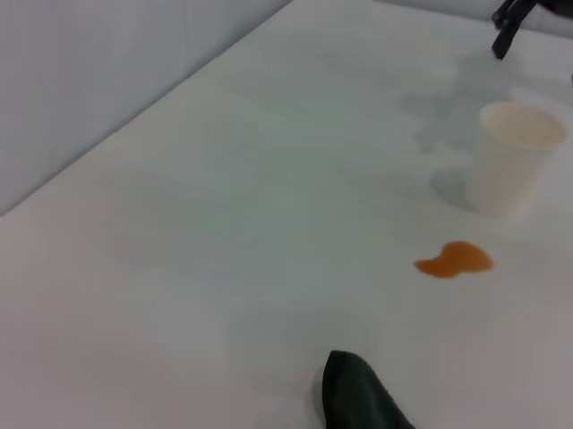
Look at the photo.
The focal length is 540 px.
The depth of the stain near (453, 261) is 433 mm.
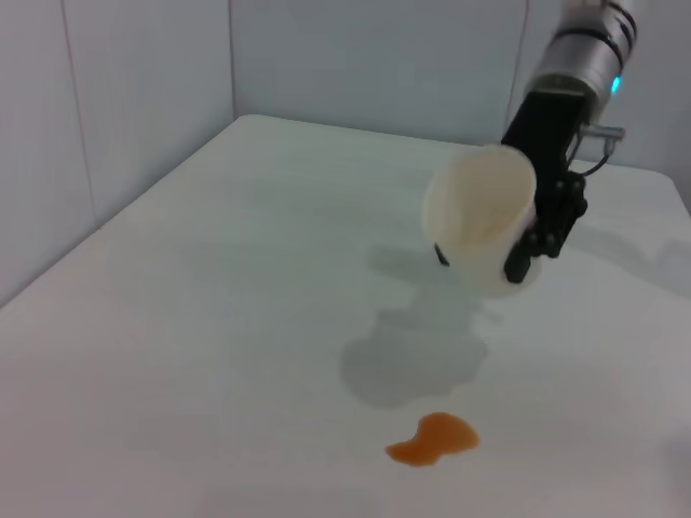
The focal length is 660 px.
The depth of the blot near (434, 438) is 429 mm.
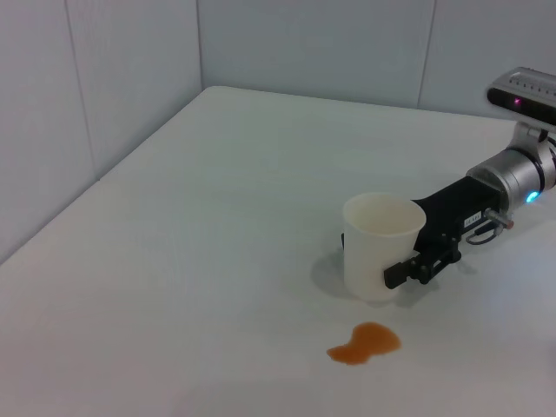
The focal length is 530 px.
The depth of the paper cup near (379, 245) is 444 mm.
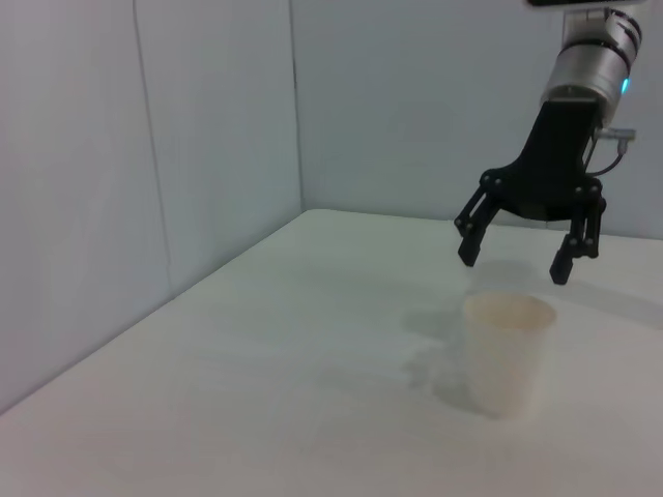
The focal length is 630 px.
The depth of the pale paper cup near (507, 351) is 459 mm.
